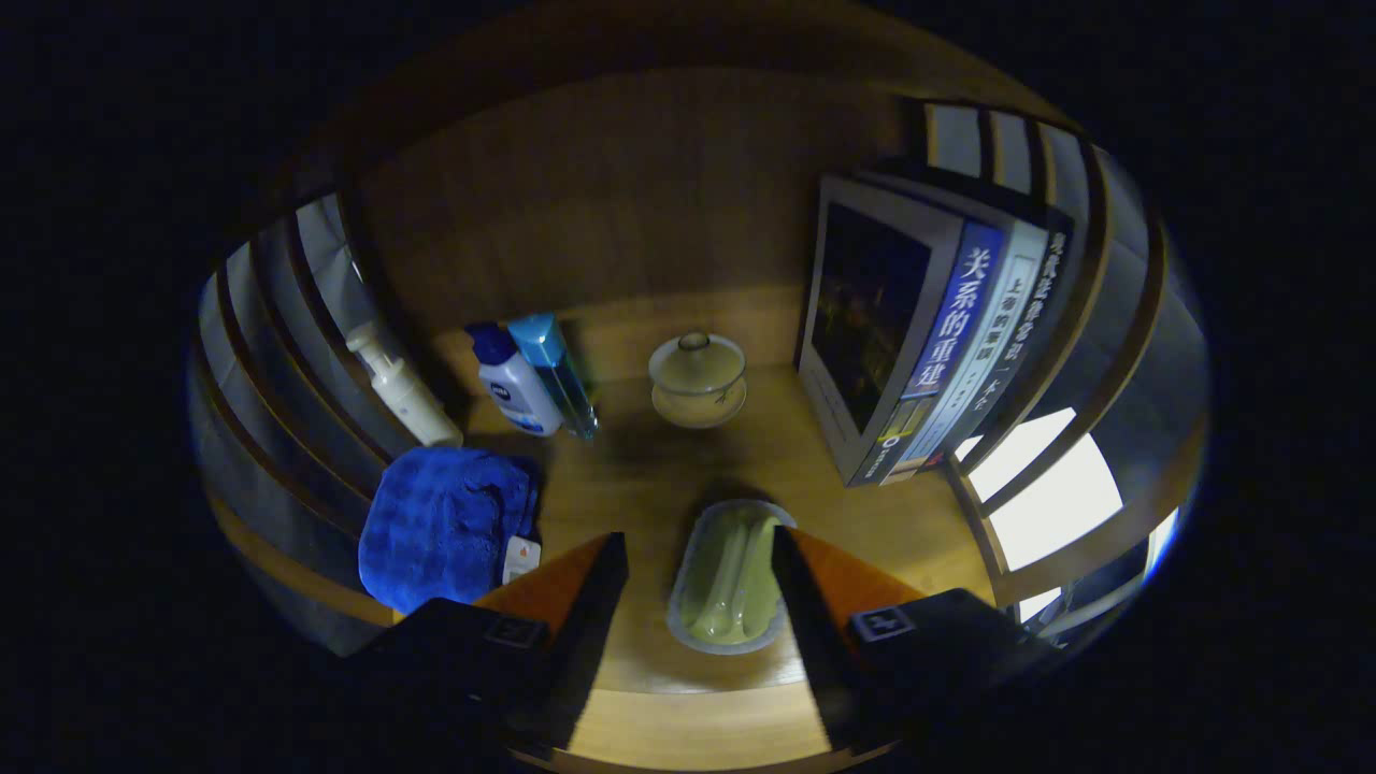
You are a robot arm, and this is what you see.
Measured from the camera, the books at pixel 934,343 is 15.0 cm away.
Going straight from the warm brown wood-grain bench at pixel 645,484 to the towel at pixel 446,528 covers 17.3 cm.
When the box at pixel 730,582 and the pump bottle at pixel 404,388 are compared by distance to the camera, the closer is the box.
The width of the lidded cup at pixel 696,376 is 8.0 cm.
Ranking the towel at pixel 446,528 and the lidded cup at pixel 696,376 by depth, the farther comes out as the lidded cup.
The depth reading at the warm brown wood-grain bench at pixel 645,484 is 29.5 cm.
